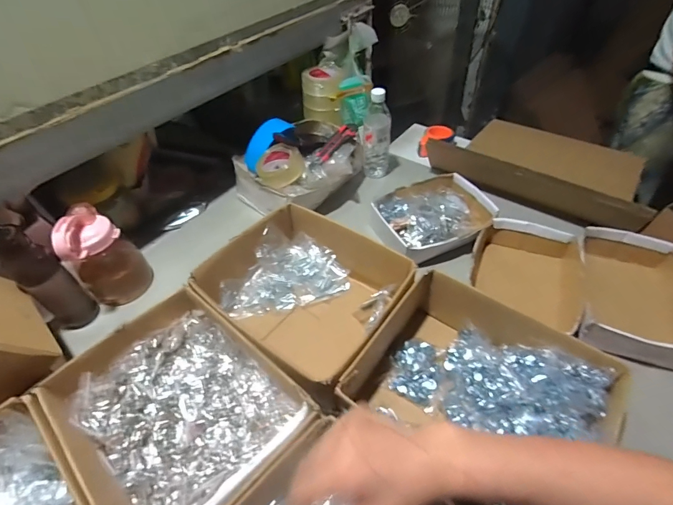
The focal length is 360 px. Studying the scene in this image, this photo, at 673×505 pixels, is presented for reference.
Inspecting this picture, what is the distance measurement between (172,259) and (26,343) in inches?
15.29

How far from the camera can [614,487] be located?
292 mm

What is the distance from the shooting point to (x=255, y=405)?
0.559 meters

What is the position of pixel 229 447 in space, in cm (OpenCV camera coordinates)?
(-15.3, 27.7, 51.7)

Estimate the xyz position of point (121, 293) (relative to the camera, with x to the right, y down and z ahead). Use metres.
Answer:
(-0.439, 0.084, 0.742)

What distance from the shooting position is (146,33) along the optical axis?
650 mm

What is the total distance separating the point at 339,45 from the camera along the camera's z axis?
1.025 meters

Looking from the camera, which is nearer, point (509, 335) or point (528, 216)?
point (509, 335)

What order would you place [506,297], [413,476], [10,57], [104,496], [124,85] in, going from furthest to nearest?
[506,297]
[124,85]
[10,57]
[104,496]
[413,476]

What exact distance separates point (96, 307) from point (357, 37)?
37.54 inches

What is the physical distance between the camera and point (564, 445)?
12.59 inches

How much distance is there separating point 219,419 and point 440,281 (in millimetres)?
408

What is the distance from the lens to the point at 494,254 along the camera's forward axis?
0.811 m

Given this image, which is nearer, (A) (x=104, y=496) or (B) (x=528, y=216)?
(A) (x=104, y=496)

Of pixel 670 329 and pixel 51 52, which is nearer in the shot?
pixel 51 52

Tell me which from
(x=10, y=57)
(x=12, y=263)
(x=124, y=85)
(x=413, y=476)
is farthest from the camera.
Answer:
(x=124, y=85)

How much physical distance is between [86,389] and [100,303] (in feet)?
0.815

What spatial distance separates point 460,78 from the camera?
203.5 centimetres

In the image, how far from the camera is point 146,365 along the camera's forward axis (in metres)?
0.566

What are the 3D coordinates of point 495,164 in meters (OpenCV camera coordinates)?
(0.365, -0.203, 0.839)

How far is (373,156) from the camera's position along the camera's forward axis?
0.919m

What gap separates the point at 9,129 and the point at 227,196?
45.6 centimetres

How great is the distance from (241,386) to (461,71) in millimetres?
2047
